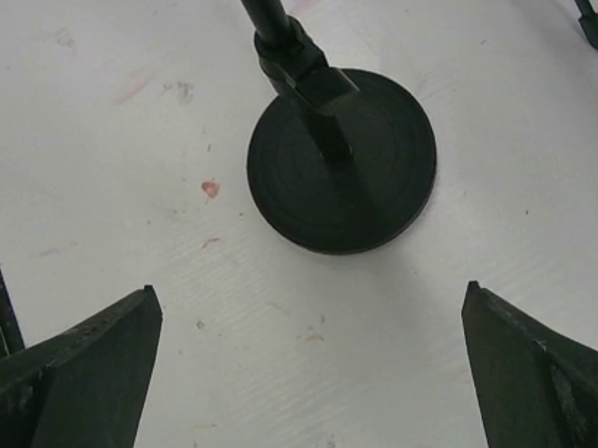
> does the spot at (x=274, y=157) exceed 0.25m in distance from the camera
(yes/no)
yes
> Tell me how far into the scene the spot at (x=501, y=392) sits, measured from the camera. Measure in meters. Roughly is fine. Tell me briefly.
I'd say 0.12m.
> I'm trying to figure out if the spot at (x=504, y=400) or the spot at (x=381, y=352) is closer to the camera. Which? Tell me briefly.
The spot at (x=504, y=400) sits closer.
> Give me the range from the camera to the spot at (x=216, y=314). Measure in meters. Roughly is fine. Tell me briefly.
It's 0.36m away.
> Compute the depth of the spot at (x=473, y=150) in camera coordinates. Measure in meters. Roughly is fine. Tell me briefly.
Maybe 0.33m.
